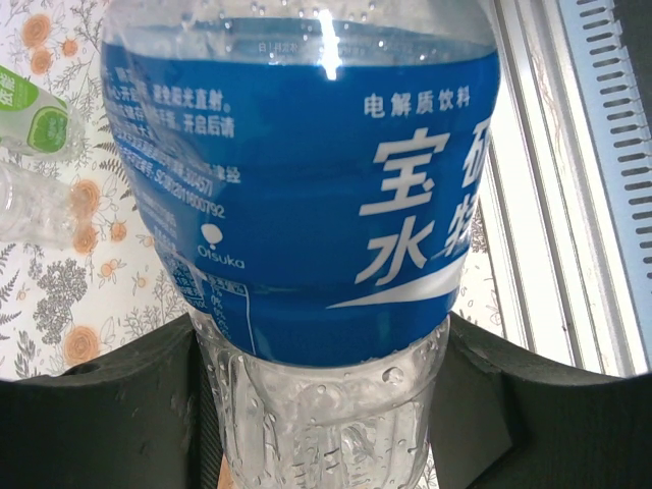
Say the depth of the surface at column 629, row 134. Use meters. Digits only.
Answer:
0.299
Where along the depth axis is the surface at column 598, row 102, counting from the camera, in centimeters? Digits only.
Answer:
30.6
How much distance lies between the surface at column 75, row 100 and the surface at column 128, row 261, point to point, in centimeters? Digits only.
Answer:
19.1
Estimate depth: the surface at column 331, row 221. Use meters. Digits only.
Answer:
0.056
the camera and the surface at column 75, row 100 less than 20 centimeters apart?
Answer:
no
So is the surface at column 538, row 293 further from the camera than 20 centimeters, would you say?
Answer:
yes
